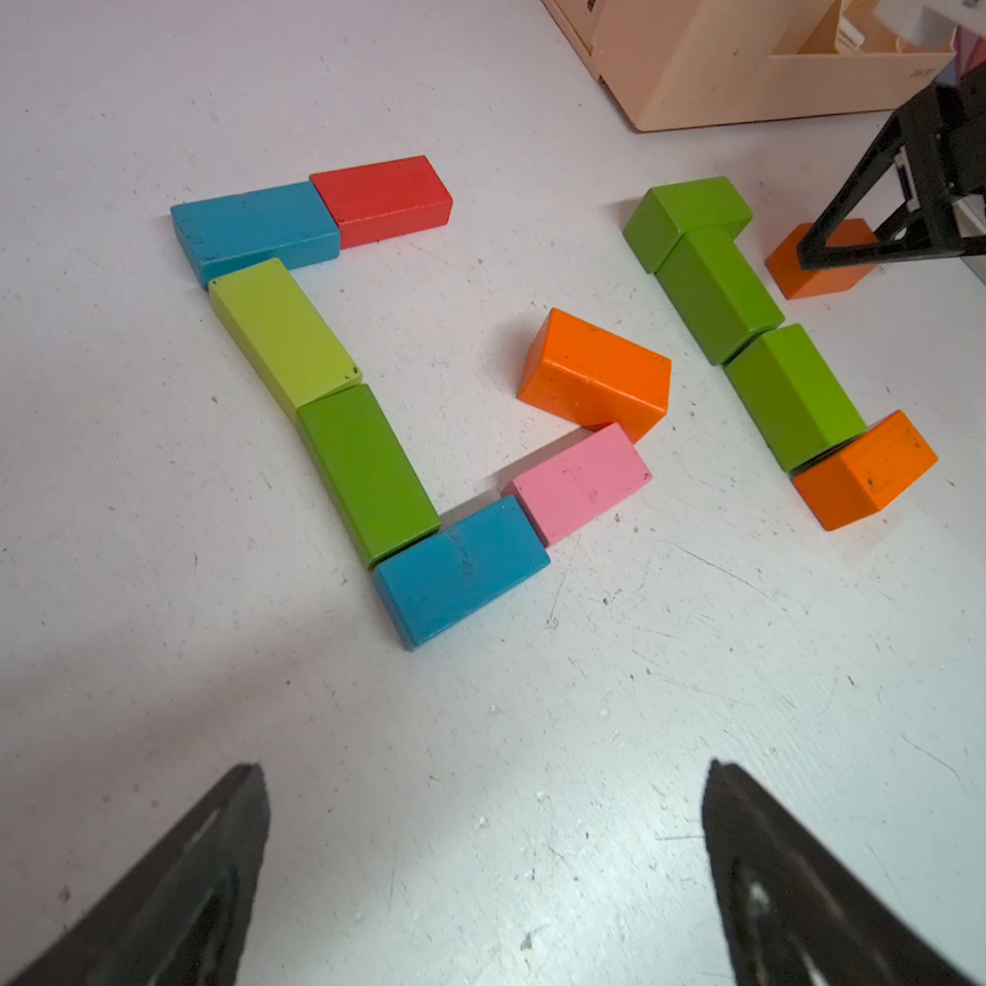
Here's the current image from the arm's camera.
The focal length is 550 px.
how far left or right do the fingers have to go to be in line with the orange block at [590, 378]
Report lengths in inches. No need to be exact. Right by 2 in
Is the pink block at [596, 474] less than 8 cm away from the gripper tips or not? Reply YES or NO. NO
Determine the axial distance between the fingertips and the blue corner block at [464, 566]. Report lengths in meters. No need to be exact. 0.10 m
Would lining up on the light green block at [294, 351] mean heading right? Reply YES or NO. NO
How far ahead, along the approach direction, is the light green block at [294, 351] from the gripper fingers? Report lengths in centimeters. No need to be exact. 15 cm
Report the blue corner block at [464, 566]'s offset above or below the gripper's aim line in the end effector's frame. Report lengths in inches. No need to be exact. Down by 1 in
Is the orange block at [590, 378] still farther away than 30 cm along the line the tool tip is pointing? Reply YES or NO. NO
